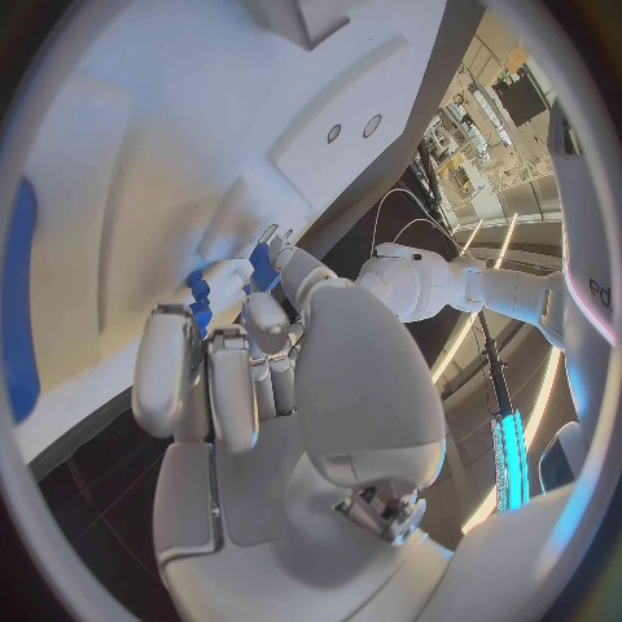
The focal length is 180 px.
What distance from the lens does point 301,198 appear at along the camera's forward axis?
14.7cm

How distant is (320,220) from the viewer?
0.820 ft

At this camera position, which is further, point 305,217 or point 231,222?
point 305,217

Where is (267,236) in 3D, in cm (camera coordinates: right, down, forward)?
(-3.3, -5.3, 14.9)

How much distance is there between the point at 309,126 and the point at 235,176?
0.047 m

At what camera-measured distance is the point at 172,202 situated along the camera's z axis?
0.060m

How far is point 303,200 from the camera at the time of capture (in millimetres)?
153

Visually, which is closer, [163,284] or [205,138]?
[205,138]

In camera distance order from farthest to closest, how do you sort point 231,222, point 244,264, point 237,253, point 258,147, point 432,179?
point 432,179 > point 244,264 > point 237,253 > point 231,222 > point 258,147

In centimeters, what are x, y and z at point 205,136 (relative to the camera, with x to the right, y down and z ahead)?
(-4.0, -5.5, 5.0)

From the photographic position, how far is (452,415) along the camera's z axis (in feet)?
6.506

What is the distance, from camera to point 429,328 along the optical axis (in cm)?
108.0

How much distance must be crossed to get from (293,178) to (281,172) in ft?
0.038

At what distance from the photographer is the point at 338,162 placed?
13.4 cm

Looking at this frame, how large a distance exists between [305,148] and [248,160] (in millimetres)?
37

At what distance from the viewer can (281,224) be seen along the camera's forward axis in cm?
15.3

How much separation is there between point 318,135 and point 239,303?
0.736 ft

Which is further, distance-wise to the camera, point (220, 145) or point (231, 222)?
point (231, 222)

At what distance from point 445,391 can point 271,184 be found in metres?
3.742

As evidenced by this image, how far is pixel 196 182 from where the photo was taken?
0.206ft

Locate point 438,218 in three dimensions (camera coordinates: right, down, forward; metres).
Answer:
(0.501, -0.276, 0.506)

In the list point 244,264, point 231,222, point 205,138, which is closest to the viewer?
point 205,138
